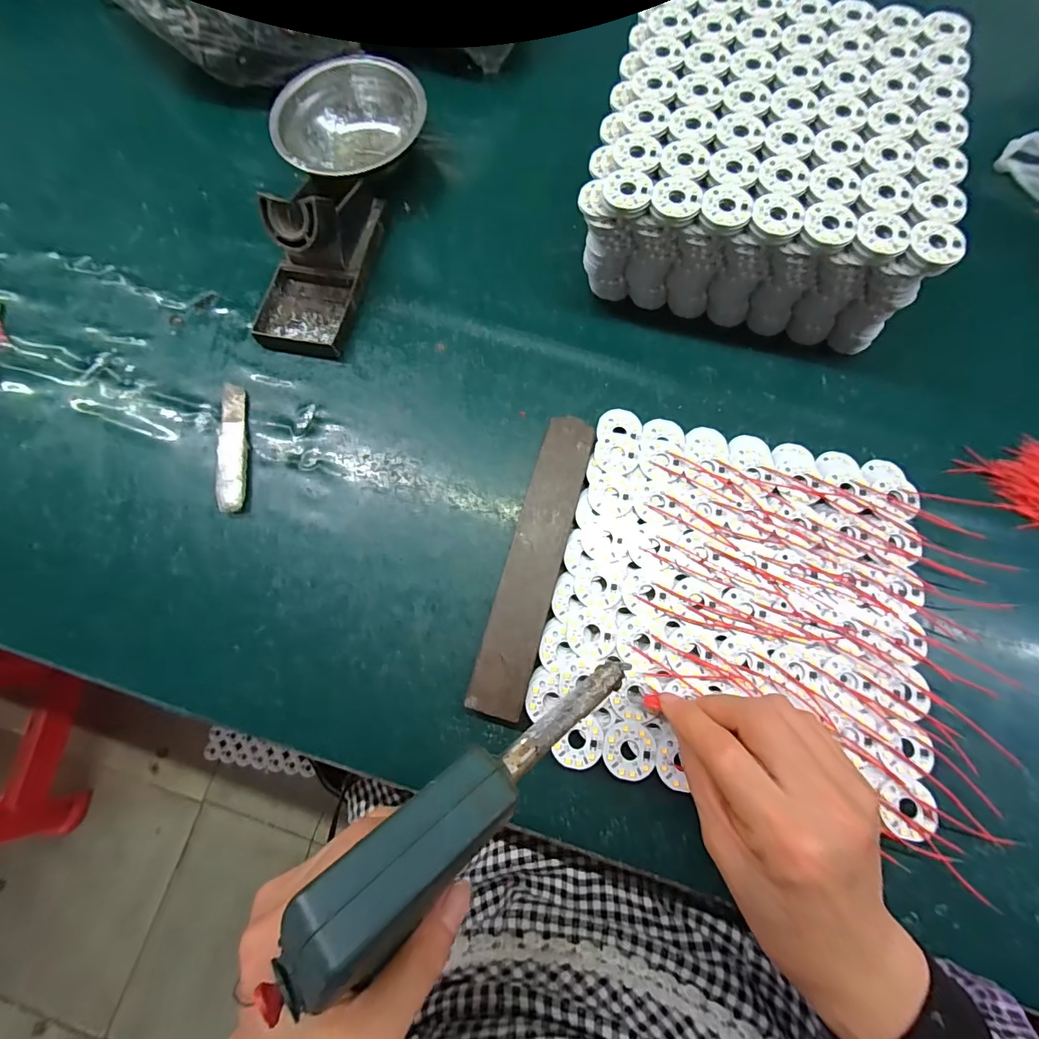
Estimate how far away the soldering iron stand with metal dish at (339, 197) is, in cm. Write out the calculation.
Edges: (370, 55), (264, 346)
True size ≈ 25.4 cm
Size in the image = √((370 - 264)² + (346 - 55)²) = 310 px
Focal length ≈ 460 px
Depth = focal length × true size / size in the image = 460 × 25.4 / 310 = 37.7 cm
